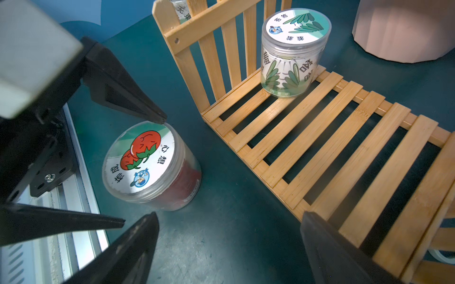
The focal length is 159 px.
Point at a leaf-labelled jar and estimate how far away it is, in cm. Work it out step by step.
Location: (293, 57)
Opposite edges: (261, 52), (321, 53)
Size in the image = sqrt((321 - 261)^2 + (53 - 52)^2) = 60 px
Actual size ≈ 7.7 cm
Depth = focal length * actual size / size in the image = 159 * 7.7 / 60 = 20.4 cm
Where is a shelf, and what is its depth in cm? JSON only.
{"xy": [319, 137], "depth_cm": 23.7}
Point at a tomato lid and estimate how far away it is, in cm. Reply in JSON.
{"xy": [142, 162], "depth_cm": 16.1}
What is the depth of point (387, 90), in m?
0.265
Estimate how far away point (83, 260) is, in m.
0.205
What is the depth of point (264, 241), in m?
0.188
